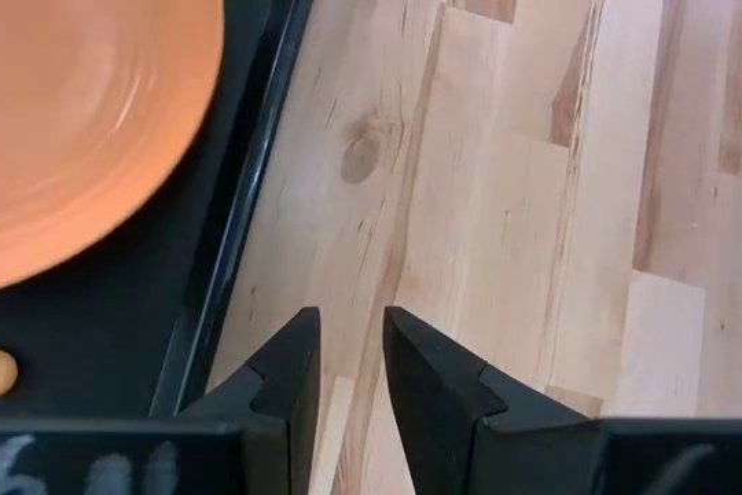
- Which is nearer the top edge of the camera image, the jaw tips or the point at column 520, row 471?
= the jaw tips
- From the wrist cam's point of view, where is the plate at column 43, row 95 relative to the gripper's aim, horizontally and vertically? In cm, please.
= left: 14.0, up: 5.4
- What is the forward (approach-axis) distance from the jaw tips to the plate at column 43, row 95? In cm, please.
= 12.4
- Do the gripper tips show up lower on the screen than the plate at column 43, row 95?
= yes
